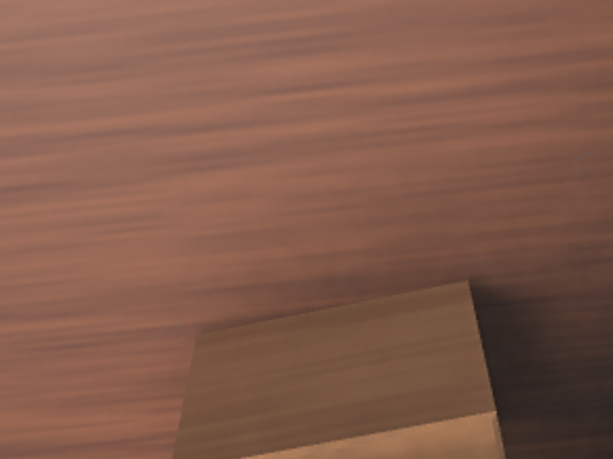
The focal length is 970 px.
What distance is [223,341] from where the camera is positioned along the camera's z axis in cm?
15.0

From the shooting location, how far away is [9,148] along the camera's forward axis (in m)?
0.139

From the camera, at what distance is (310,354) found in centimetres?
14.1

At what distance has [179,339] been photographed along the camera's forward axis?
15.5cm

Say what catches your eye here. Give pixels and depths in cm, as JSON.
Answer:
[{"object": "block", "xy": [337, 441], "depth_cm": 12.4}]

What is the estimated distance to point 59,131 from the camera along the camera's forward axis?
0.451ft

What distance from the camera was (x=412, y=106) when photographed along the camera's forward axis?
134 millimetres

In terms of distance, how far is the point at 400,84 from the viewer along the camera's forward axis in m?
0.132

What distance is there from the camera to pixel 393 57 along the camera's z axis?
0.130 m
